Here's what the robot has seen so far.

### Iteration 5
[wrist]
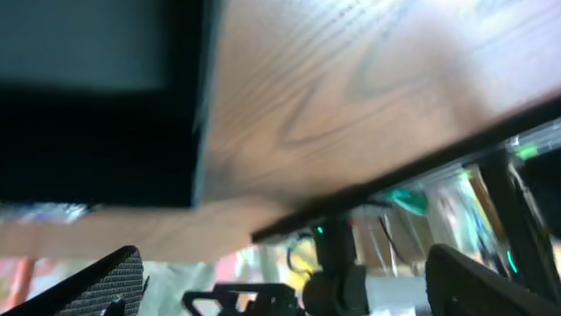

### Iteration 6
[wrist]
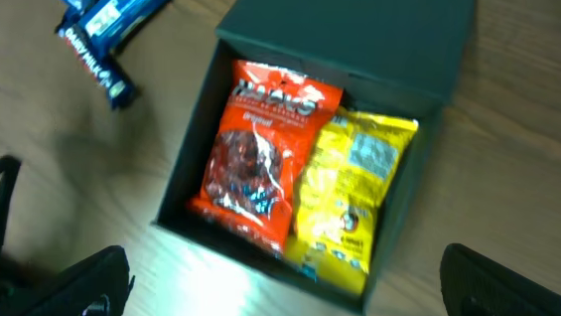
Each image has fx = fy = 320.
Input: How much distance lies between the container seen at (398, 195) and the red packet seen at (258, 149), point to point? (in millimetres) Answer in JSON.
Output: {"estimate_mm": 129}
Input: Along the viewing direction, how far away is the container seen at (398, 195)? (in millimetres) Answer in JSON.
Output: {"estimate_mm": 269}
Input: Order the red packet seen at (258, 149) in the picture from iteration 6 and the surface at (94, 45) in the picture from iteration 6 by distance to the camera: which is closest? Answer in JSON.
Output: {"estimate": "red packet seen at (258, 149) in the picture from iteration 6"}
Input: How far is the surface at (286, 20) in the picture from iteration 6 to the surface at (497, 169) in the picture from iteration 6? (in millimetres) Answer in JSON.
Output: {"estimate_mm": 242}
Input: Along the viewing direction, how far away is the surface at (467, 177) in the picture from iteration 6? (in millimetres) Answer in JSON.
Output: {"estimate_mm": 310}
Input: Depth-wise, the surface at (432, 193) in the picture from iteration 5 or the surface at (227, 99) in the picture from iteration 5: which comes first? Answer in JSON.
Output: {"estimate": "surface at (227, 99) in the picture from iteration 5"}
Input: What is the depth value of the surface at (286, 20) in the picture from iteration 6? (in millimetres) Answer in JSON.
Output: {"estimate_mm": 280}
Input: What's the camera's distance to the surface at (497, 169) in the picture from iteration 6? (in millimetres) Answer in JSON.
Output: {"estimate_mm": 305}
